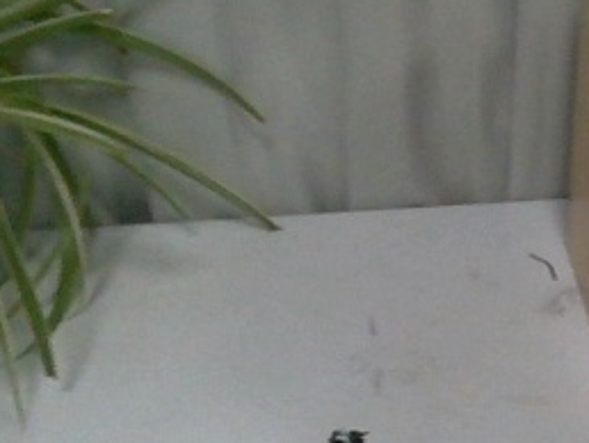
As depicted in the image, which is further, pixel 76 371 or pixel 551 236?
pixel 551 236

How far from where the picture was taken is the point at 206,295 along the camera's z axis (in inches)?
23.85

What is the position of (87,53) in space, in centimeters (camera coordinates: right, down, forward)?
(-12.8, -10.6, 61.1)

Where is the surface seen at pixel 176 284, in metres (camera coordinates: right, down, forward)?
(-0.074, 0.041, 0.619)

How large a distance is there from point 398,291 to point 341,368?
0.269ft

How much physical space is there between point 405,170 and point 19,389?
285 millimetres

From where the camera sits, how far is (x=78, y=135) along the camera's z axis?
0.517 metres

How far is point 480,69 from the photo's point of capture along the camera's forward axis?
23.72 inches

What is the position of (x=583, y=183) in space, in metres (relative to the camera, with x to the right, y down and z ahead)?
(0.175, -0.023, 0.536)

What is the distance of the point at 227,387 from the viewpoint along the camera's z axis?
1.731ft

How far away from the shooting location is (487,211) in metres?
0.662

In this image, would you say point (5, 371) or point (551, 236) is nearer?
point (5, 371)

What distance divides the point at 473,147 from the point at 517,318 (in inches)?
5.57

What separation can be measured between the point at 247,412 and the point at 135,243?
7.93 inches

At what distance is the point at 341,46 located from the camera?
60.7 centimetres

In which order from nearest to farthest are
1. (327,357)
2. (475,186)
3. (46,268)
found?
(327,357)
(46,268)
(475,186)

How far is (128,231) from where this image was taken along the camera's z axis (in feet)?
2.239

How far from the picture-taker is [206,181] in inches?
25.76

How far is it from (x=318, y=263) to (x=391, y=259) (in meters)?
0.049

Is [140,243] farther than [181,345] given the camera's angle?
Yes

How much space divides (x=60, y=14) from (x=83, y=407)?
238 mm

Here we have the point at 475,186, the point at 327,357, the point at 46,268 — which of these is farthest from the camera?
the point at 475,186

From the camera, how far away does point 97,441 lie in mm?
502
